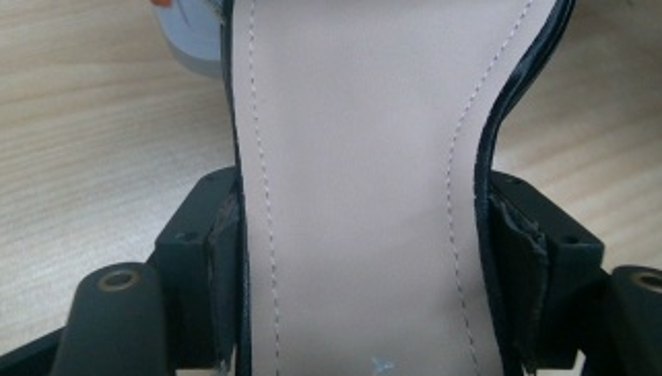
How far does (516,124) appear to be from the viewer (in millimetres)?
193

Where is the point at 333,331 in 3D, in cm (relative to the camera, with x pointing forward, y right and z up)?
(8.4, 0.0, -2.7)

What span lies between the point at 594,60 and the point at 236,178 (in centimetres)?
18.9

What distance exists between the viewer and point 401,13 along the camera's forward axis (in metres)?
0.10

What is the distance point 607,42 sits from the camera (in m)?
0.21

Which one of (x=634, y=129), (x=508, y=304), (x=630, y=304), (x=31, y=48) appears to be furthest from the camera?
(x=634, y=129)

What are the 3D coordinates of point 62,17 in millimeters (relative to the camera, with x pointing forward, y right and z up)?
(182, -108, 68)

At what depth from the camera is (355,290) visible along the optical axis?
0.09 metres

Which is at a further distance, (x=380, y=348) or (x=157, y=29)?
(x=157, y=29)

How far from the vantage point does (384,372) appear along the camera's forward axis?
0.268ft

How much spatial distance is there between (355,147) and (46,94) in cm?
14.2

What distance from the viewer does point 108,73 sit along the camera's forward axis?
17.8 centimetres

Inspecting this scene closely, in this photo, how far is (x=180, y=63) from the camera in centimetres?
18.2

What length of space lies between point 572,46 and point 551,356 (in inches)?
6.93

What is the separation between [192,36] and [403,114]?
0.11 metres

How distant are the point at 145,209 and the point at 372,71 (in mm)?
108

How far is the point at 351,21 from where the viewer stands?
0.325 ft

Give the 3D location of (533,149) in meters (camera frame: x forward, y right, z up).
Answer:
(0.191, 0.086, 0.016)

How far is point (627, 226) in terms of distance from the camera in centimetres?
18.7

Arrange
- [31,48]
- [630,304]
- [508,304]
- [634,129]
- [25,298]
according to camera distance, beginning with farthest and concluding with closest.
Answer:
[634,129] > [31,48] > [25,298] > [508,304] > [630,304]

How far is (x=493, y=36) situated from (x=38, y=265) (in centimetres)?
16.1

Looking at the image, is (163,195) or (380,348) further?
(163,195)

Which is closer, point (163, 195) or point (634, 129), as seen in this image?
point (163, 195)
